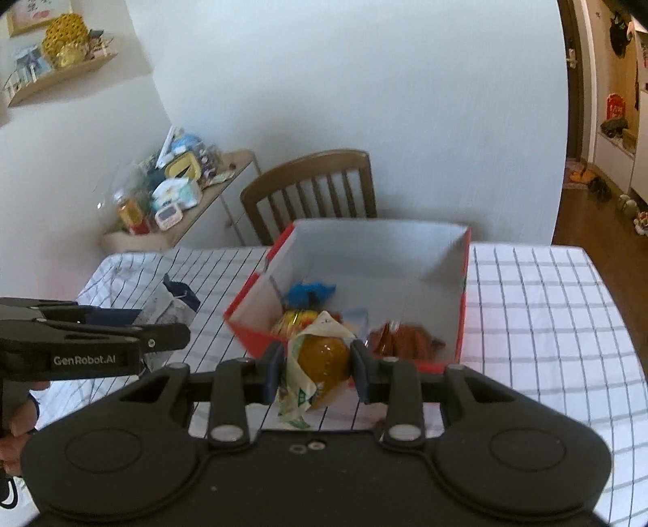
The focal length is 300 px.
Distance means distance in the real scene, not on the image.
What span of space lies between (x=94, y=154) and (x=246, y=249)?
28.23 inches

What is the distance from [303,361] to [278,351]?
0.011 meters

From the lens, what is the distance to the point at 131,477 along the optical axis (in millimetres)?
37

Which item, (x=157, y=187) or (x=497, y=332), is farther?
(x=157, y=187)

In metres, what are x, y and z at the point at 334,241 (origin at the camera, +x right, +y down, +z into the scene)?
(0.025, -0.055, 0.482)

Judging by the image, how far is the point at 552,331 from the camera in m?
0.324

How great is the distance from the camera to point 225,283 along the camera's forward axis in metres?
0.597

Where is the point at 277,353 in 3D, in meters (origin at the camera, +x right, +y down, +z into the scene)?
(-0.016, 0.030, 0.113)

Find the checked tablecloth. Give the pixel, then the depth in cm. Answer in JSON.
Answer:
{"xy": [547, 304], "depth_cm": 35.6}

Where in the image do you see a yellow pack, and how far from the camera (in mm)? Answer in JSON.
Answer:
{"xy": [294, 320], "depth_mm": 393}

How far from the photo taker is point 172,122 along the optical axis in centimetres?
111.1

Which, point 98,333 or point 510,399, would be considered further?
point 98,333

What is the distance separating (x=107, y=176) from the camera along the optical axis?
831mm

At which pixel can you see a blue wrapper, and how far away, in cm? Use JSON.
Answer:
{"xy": [312, 291], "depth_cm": 43.2}

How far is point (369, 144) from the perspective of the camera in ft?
3.401

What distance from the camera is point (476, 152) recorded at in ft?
3.070

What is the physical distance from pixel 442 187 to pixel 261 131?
751mm

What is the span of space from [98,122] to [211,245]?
2.148 ft

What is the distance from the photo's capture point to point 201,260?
688mm
